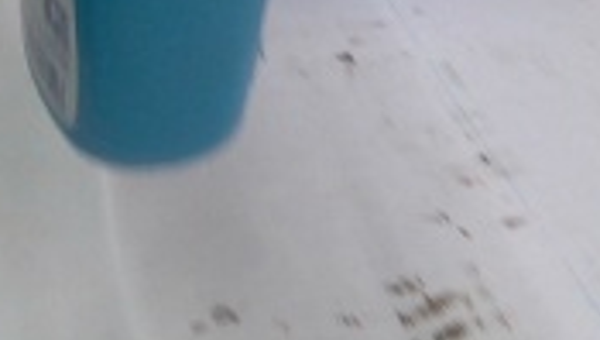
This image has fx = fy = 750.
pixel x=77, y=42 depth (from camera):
14 cm
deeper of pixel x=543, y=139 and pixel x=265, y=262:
pixel x=543, y=139
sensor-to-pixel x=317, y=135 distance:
32 cm
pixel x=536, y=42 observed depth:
39 cm
